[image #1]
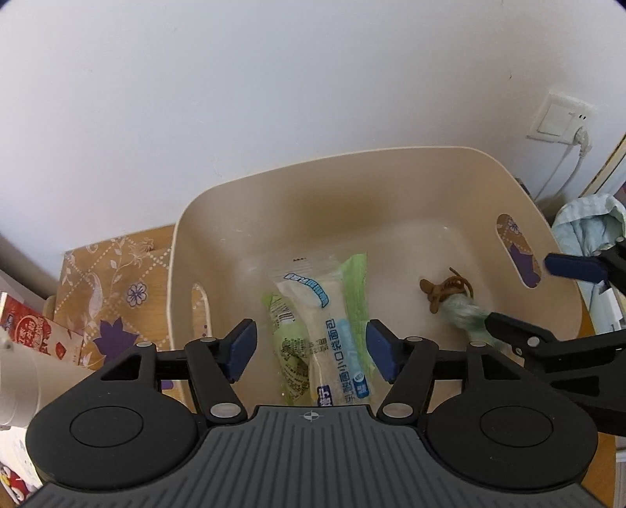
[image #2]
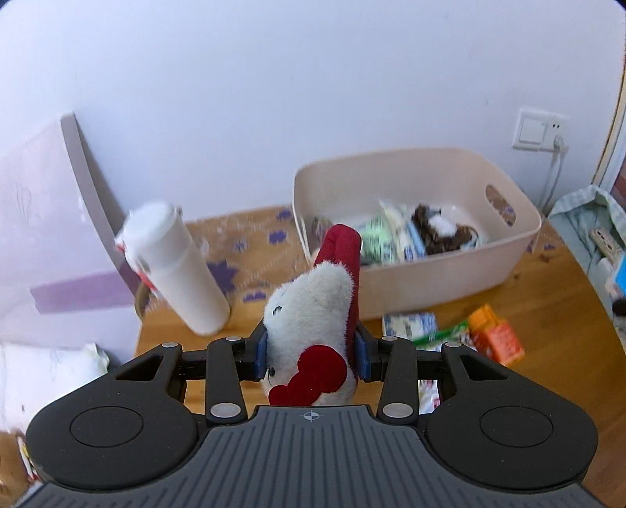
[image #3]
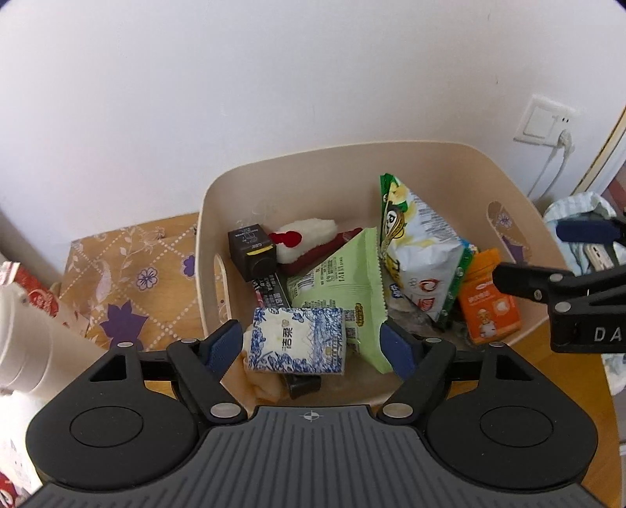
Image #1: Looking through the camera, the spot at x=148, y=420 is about 5 centimeters away.
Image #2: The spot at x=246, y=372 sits 10 centimeters from the camera.
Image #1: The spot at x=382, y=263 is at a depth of 29 centimeters.
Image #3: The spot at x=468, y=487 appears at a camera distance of 4 centimeters.
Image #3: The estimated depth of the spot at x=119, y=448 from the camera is 4 centimeters.
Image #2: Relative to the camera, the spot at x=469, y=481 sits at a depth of 4 centimeters.
